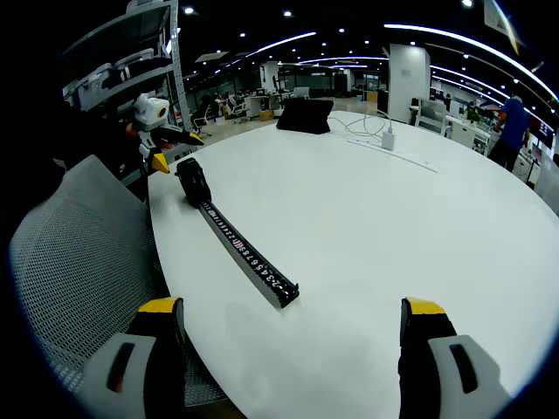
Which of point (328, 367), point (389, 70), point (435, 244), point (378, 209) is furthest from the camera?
point (389, 70)

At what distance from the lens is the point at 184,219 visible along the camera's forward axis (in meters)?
0.31

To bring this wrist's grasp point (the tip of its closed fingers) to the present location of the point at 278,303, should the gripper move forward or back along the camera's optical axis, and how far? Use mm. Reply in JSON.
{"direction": "forward", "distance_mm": 52}

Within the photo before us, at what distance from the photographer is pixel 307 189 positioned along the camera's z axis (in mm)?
336

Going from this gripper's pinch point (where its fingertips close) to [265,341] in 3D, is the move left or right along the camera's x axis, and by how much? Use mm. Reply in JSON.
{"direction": "left", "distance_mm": 25}

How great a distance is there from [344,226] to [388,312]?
0.446 ft

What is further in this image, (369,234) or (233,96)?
(233,96)

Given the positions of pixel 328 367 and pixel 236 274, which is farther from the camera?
pixel 236 274

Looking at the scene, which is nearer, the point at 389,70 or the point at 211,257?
the point at 211,257

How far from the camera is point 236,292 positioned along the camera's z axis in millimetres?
191

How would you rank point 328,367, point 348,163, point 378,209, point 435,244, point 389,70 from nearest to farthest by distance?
point 328,367 → point 435,244 → point 378,209 → point 348,163 → point 389,70

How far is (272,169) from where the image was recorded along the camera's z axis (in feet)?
1.36

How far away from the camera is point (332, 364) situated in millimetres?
121

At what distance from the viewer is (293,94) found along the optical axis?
477.7cm

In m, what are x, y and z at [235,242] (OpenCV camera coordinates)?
(-0.068, 0.037, 0.238)

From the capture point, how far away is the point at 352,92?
527.3 cm

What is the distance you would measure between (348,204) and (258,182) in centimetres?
18.5

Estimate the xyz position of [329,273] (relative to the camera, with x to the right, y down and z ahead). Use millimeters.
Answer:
(49, 67, 200)

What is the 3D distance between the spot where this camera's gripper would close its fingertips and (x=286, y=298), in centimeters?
5.0

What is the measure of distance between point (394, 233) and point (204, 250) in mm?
271

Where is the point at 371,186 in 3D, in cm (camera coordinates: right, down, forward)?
(16.3, -5.4, 32.8)

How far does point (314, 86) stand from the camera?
17.200 feet

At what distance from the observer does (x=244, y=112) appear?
15.808 feet

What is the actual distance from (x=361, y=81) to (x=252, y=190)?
23.148 ft

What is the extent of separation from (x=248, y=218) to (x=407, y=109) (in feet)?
19.83

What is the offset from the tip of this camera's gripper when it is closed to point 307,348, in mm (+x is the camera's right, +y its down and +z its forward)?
(15, 61, 12)

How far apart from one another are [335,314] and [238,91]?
6573mm
